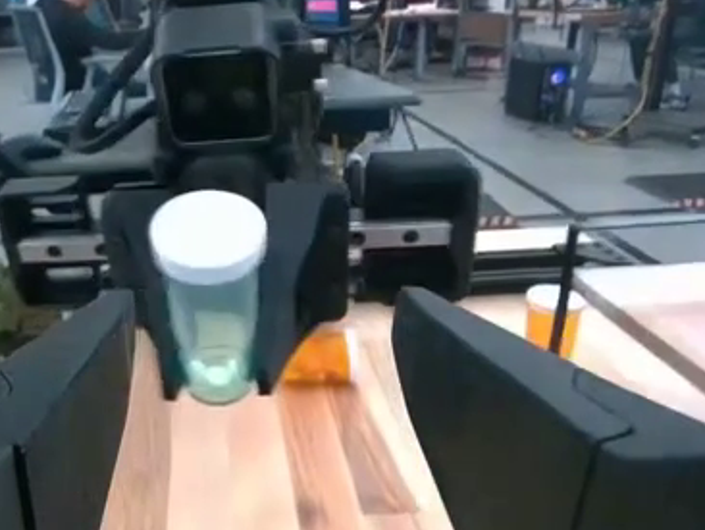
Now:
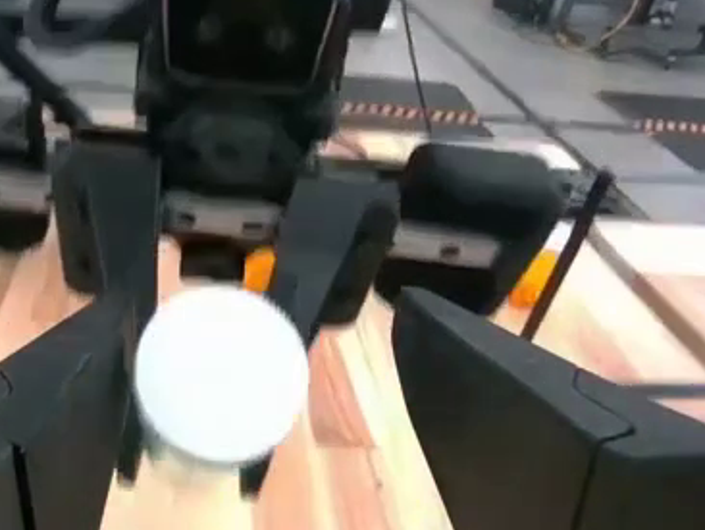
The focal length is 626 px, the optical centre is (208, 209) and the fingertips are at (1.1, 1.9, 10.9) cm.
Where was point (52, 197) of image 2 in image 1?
[102, 246]
